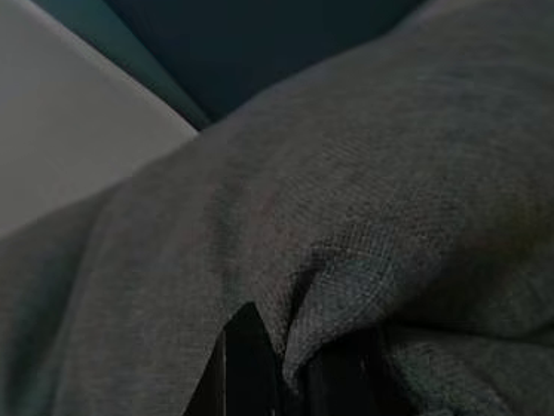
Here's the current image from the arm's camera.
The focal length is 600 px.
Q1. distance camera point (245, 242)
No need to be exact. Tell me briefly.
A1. 5 inches or so.

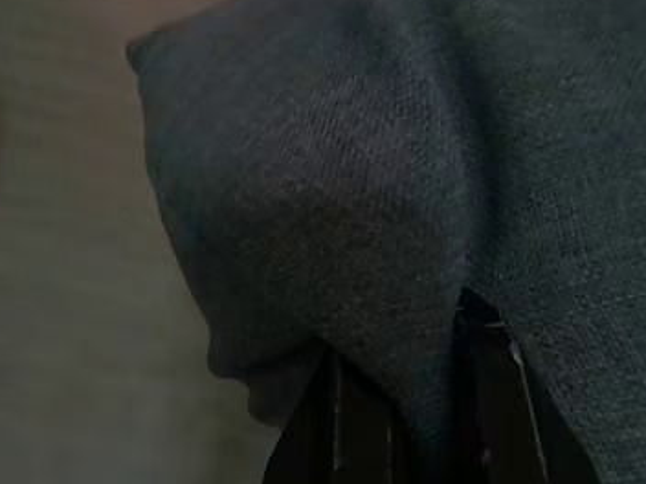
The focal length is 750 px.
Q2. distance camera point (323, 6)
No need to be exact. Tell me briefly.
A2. 5 inches or so.

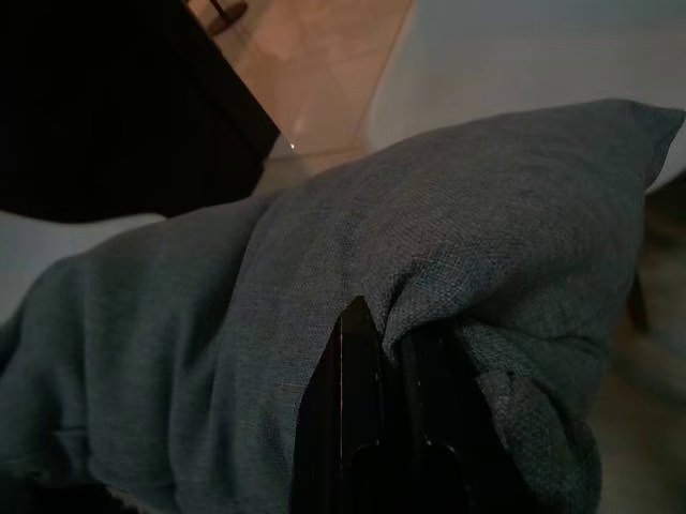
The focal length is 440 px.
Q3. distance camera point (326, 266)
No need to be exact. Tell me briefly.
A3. 5 inches or so.

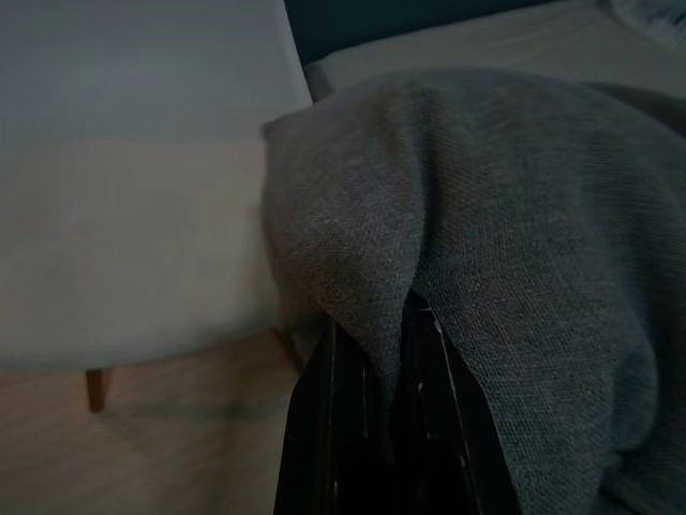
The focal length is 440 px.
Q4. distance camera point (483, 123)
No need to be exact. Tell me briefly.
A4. 5 inches or so.

